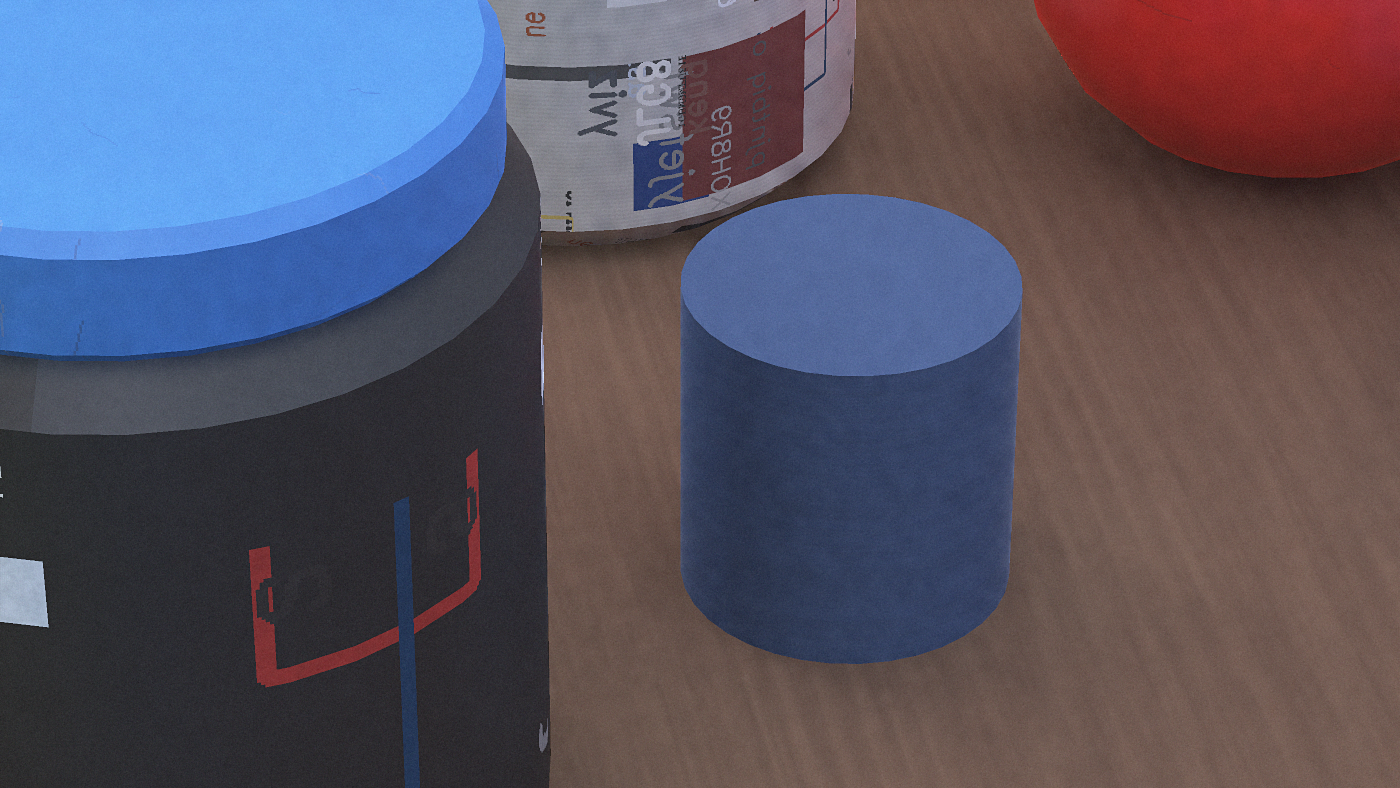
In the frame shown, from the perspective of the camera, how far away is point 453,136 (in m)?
0.477

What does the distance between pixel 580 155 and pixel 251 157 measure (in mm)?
165

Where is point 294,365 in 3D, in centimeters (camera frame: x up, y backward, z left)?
(0.3, -47.1, 4.0)

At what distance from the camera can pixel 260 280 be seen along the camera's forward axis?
18.27 inches

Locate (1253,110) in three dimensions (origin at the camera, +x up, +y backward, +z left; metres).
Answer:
(0.038, -0.633, -0.073)

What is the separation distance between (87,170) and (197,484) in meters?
0.033

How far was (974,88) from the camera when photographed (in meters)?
0.684

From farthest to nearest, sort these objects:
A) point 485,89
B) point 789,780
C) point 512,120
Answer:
1. point 512,120
2. point 789,780
3. point 485,89

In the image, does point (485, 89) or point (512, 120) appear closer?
point (485, 89)

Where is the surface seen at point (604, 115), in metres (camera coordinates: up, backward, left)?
(0.037, -0.630, 0.013)

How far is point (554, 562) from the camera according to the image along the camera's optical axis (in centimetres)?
58.7

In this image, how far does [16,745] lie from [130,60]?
7.1 cm

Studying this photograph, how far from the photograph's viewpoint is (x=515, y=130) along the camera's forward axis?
0.632m

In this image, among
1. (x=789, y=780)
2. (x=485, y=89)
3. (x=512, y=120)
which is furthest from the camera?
(x=512, y=120)

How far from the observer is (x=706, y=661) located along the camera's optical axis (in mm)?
570

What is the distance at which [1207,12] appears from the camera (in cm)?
62.5

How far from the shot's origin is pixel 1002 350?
55.7 centimetres

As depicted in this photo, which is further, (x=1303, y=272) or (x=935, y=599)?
(x=1303, y=272)

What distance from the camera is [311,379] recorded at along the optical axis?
1.545 ft

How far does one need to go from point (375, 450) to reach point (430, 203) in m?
0.025

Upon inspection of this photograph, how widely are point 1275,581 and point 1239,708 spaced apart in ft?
0.087

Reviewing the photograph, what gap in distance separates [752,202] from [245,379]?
19.6 centimetres

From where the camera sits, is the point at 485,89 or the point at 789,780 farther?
the point at 789,780
